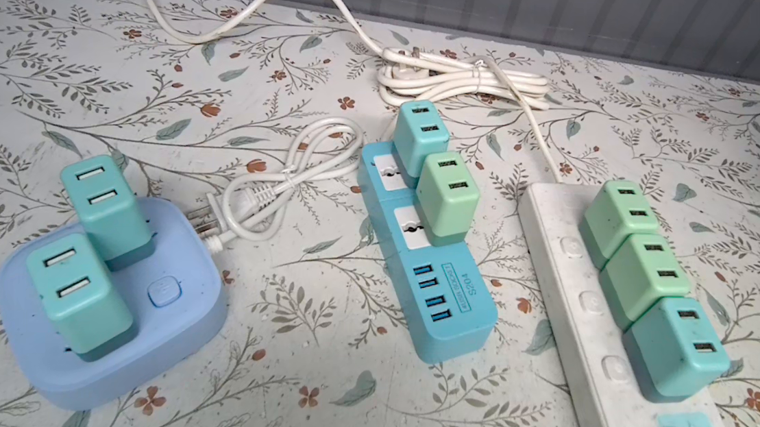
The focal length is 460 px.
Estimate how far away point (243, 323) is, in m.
0.287
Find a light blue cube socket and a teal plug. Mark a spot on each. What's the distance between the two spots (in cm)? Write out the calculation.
Light blue cube socket: pixel (674, 347), depth ≈ 24.8 cm
Teal plug: pixel (94, 182), depth ≈ 23.9 cm
Offset in the image plane ≈ 31.7 cm
Depth offset = 24.8 − 23.9 = 0.9 cm
Distance = √(offset in the image plane² + depth offset²) = √(31.7² + 0.9²) = 31.7 cm
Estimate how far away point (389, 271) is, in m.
0.327
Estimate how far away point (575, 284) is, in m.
0.314
